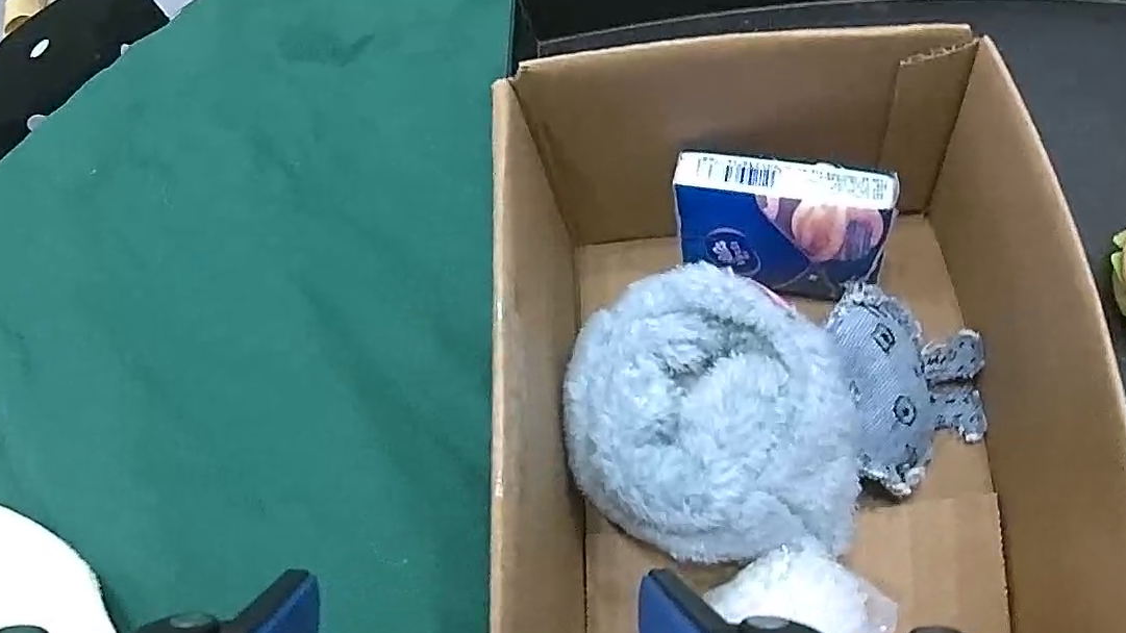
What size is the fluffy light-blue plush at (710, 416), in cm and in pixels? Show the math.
Physical size: about 8.2 cm
Opposite edges: (700, 263), (720, 561)
Apparent size = sqrt((720 - 700)^2 + (561 - 263)^2) = 299 px
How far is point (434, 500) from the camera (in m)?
0.292
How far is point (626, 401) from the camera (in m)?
0.201
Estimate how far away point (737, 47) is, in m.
0.202
